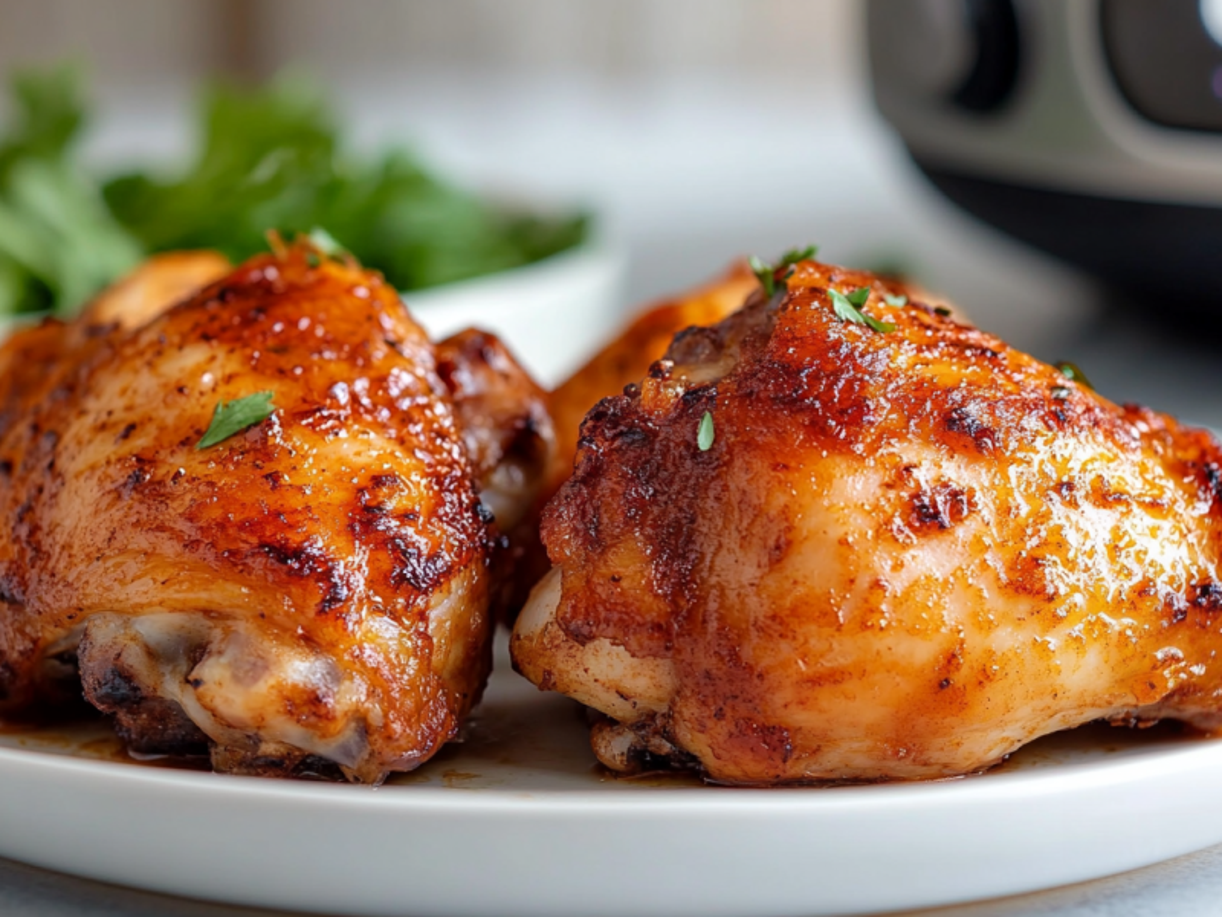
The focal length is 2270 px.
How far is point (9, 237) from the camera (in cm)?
68.3
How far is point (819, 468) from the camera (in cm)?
36.2
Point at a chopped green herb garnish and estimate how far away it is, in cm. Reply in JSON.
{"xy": [237, 417], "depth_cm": 38.2}
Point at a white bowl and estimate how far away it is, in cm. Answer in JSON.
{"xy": [536, 307], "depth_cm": 66.2}
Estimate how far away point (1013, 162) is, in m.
0.639
